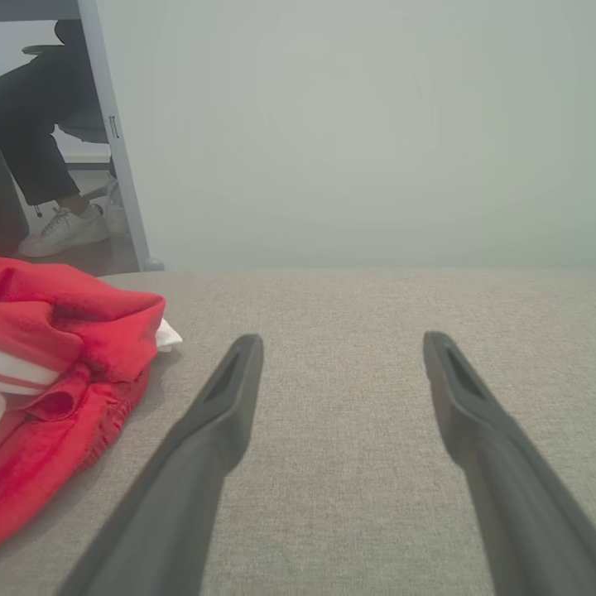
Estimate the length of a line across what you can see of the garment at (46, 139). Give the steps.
Physical span: about 43.2 cm
Edge pixels: (29, 62), (60, 198)
Apparent span = sqrt((60 - 29)^2 + (198 - 62)^2) = 139 px
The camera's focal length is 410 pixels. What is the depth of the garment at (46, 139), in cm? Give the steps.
Distance from the camera = focal length * physical span / apparent span = 410 * 43.2 / 139 = 127.4 cm
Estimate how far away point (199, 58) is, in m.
0.65
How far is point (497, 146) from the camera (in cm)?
73.1
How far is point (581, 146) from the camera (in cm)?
73.3
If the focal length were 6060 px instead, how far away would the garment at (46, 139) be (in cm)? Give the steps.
Distance from the camera = focal length * physical span / apparent span = 6060 * 43.2 / 139 = 1883.4 cm
